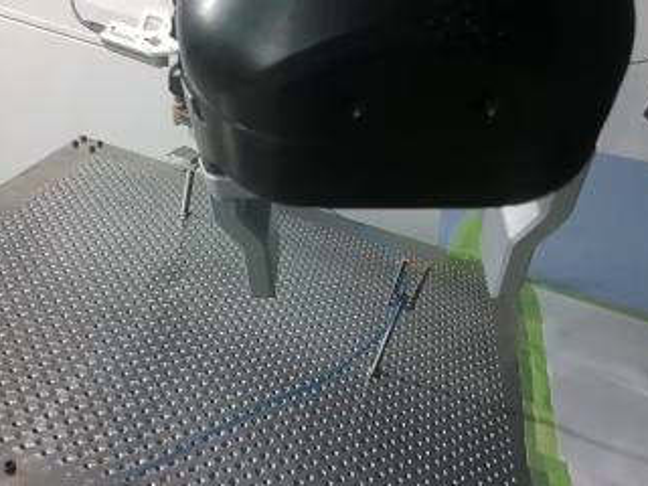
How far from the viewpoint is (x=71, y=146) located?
108.3 cm

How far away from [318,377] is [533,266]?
25.16 inches

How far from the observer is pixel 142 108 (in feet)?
5.135

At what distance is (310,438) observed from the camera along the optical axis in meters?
0.651

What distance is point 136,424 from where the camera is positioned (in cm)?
61.2

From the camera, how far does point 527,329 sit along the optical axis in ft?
3.126

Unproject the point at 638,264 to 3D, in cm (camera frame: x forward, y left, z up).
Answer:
(121.8, -62.7, -4.2)

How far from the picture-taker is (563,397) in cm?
82.7

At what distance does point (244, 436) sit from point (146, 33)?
472 millimetres

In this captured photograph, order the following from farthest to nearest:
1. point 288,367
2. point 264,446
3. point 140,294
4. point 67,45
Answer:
point 67,45 → point 140,294 → point 288,367 → point 264,446

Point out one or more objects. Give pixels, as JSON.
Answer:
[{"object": "thin post", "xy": [393, 320]}, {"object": "cable", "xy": [304, 389]}]

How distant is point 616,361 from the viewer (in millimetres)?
949

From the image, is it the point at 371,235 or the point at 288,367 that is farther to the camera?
the point at 371,235

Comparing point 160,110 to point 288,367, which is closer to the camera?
point 288,367

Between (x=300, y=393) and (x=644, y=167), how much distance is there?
3.678 ft

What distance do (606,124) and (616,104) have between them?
0.054m

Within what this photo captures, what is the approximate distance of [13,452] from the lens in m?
0.550

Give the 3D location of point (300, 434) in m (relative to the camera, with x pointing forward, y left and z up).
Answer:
(0.653, 0.025, -0.205)
